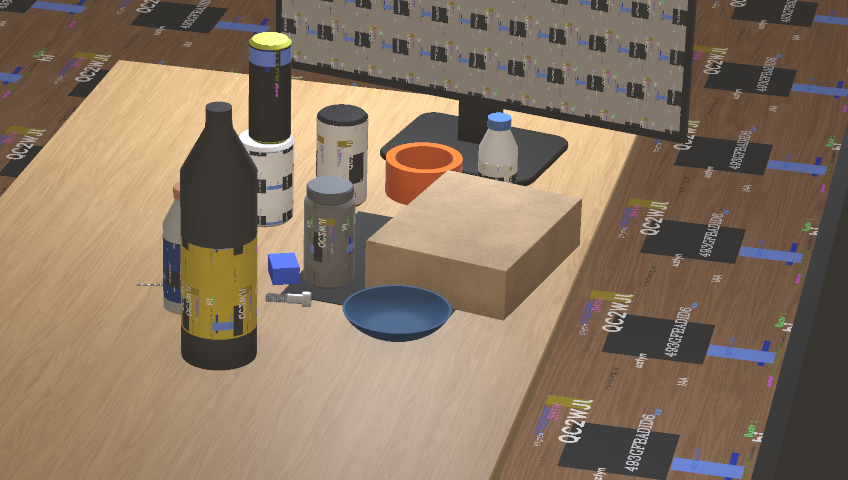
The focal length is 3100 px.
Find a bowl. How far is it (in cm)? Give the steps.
Position in the image: (397, 312)
Edges: (344, 313), (450, 313)
Apparent size = 450 - 344 = 106 px
Actual size: about 12.6 cm
Depth = focal length * actual size / apparent size = 3100 * 12.6 / 106 = 368.5 cm
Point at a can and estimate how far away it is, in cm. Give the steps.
Position in the image: (343, 146)
Edges: (316, 155), (367, 155)
Apparent size = 367 - 316 = 51 px
Actual size: about 6.5 cm
Depth = focal length * actual size / apparent size = 3100 * 6.5 / 51 = 395.1 cm
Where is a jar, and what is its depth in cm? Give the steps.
Position in the image: (329, 232)
Edges: (328, 289), (330, 176)
Apparent size = sqrt((330 - 328)^2 + (289 - 176)^2) = 113 px
Actual size: about 13.7 cm
Depth = focal length * actual size / apparent size = 3100 * 13.7 / 113 = 375.8 cm
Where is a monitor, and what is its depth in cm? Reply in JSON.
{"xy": [509, 64], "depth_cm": 408.8}
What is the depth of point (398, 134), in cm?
418.9
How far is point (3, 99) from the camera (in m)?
6.04
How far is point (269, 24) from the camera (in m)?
6.45
